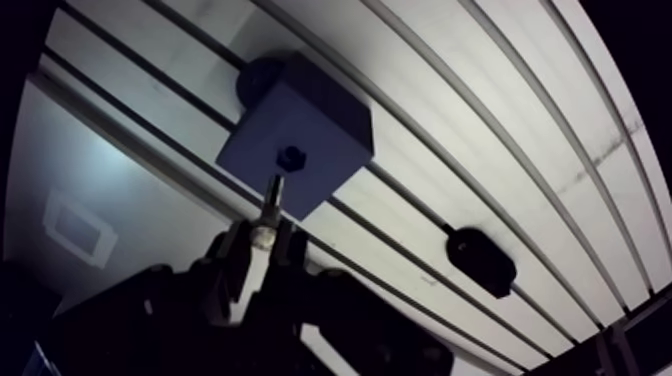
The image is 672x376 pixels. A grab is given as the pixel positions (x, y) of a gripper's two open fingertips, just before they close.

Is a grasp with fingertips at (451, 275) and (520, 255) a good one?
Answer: Yes

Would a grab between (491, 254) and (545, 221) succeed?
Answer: No

